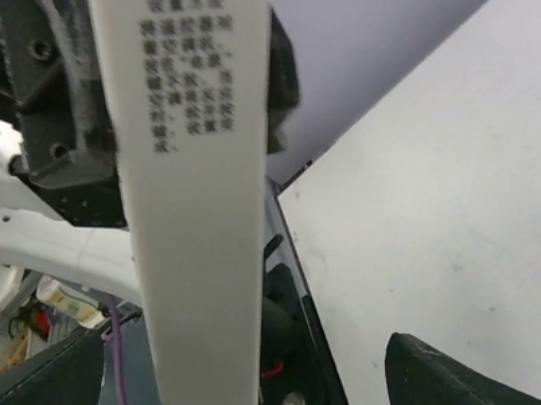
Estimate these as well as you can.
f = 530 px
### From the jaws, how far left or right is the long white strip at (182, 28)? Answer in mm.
8 left

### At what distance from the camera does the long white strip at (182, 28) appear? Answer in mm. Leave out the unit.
82

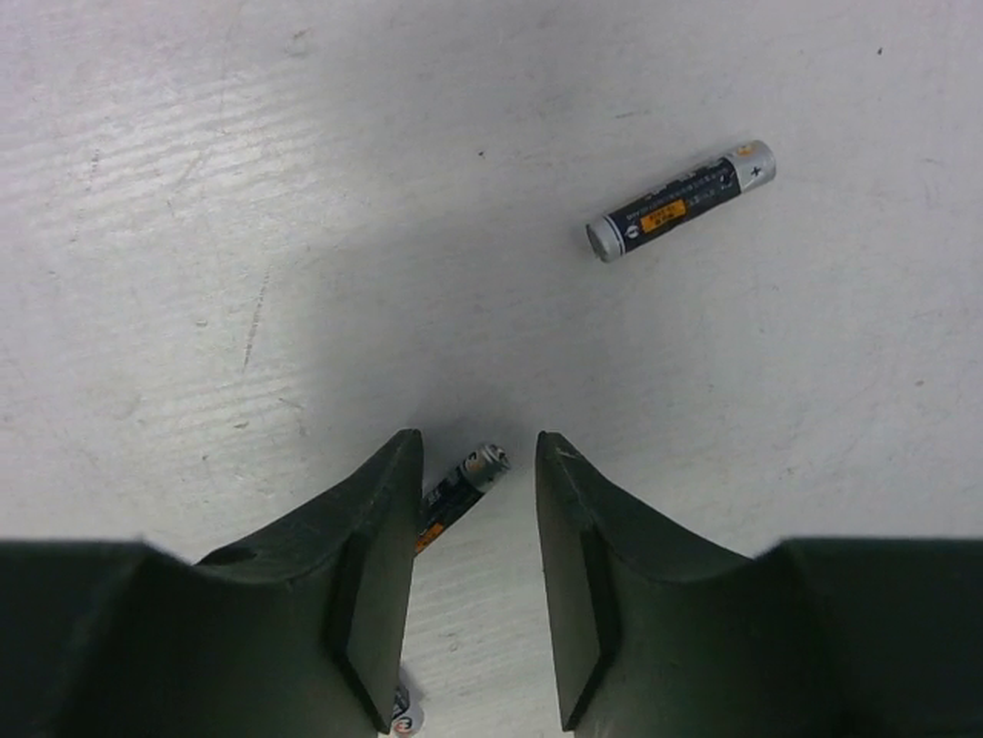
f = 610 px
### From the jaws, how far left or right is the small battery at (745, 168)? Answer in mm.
58 right

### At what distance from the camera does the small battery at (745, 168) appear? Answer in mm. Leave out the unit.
130

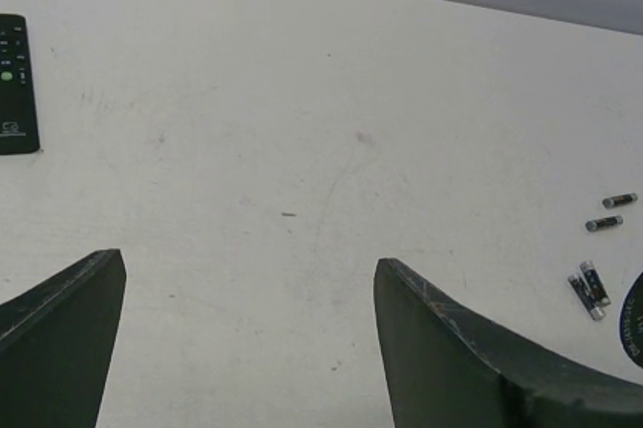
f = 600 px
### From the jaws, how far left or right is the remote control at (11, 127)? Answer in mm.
196 left

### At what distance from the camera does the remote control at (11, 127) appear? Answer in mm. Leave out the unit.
461

